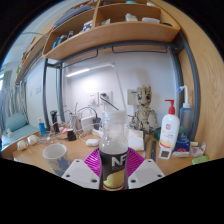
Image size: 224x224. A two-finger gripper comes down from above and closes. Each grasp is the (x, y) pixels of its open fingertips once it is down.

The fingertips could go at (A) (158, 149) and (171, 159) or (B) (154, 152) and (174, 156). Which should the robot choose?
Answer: B

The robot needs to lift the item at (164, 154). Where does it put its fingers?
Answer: [[157, 153], [171, 156]]

